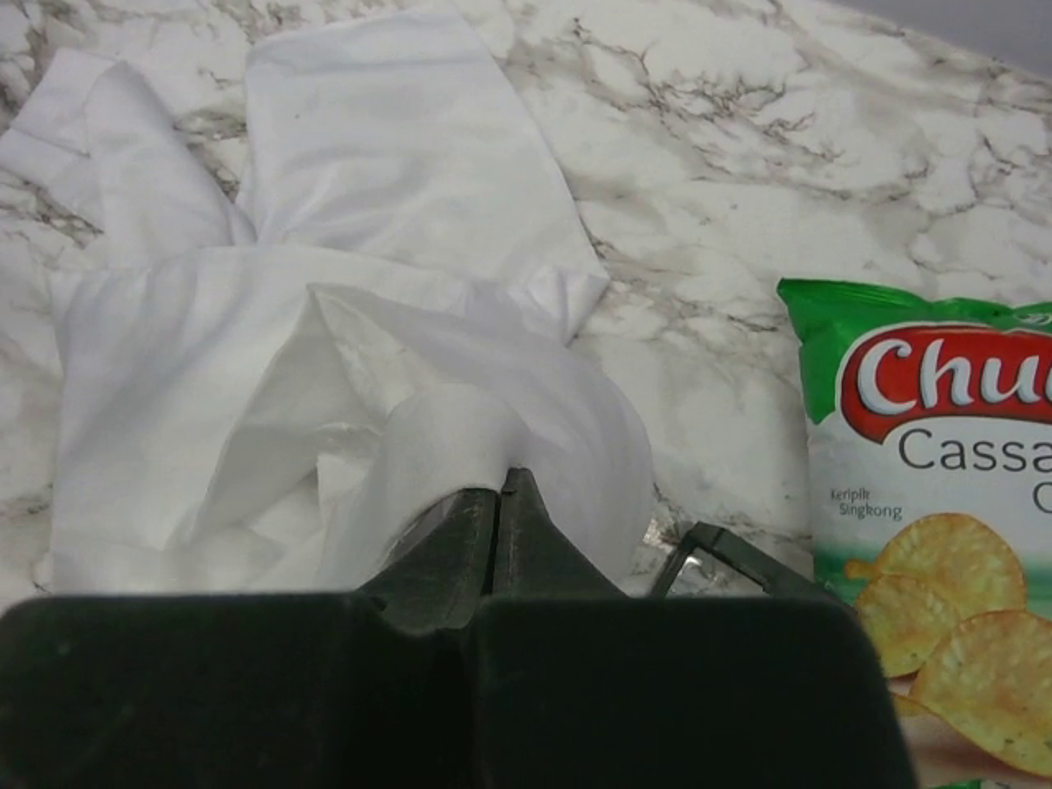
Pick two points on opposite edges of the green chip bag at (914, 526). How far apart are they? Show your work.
Real size: about 19.4 cm
Opposite edges: (914, 296), (914, 701)
Apparent size = 701 - 296 = 405 px
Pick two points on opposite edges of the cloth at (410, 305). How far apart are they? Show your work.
Real size: about 33.0 cm
Opposite edges: (60, 347), (605, 283)
Apparent size = sqrt((605 - 60)^2 + (347 - 283)^2) = 549 px
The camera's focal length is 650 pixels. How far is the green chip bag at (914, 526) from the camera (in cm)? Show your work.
Distance from the camera = focal length * real size / apparent size = 650 * 19.4 / 405 = 31.1 cm
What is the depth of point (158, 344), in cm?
35.6
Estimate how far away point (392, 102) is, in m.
0.430
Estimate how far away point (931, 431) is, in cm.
29.0
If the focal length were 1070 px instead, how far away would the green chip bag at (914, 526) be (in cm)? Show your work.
Distance from the camera = focal length * real size / apparent size = 1070 * 19.4 / 405 = 51.3 cm
